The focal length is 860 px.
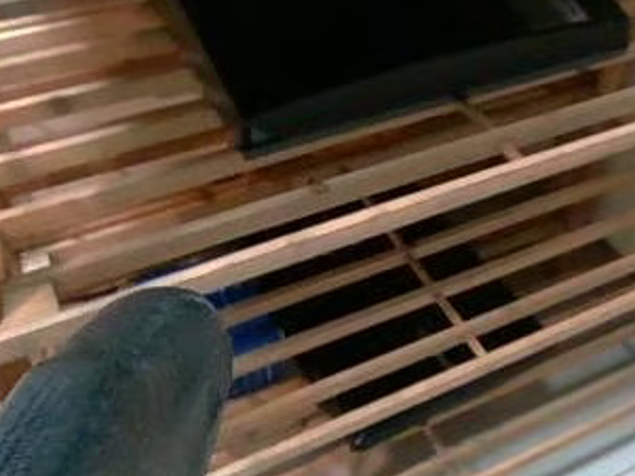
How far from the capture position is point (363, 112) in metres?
0.471

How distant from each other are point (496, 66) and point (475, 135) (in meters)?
0.048

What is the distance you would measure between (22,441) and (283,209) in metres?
0.383

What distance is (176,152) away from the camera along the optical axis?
0.514 metres

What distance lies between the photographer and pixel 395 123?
1.595 ft

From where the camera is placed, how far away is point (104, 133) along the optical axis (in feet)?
1.654

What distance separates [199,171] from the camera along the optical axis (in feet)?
1.575

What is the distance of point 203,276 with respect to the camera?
1.379ft

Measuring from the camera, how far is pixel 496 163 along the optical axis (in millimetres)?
484

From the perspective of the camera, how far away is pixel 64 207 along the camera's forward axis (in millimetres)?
466

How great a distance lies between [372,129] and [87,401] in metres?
0.418

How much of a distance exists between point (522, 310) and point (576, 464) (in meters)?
0.261

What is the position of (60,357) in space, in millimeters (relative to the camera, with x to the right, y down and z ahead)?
(-23, 11, 80)

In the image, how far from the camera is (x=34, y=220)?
46.4 centimetres

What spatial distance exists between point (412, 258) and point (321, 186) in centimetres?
24.7

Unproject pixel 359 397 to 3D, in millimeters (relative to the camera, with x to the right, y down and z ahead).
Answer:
(34, 125, 658)

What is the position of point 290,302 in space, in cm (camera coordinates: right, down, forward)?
(-1.9, 5.1, 65.9)

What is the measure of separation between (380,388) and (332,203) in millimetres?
252
